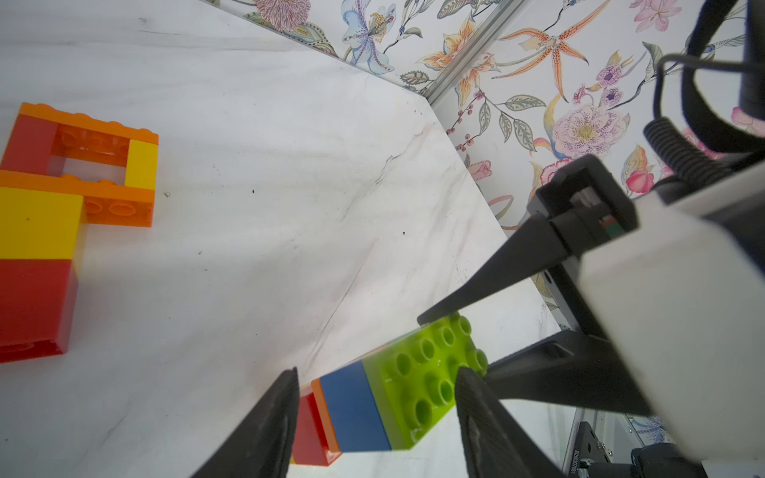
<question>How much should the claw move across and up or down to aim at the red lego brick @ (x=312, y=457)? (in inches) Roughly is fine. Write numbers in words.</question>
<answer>left: one inch / down: three inches</answer>
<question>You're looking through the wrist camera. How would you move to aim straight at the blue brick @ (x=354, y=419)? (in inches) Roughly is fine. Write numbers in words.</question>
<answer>left: zero inches / down: one inch</answer>
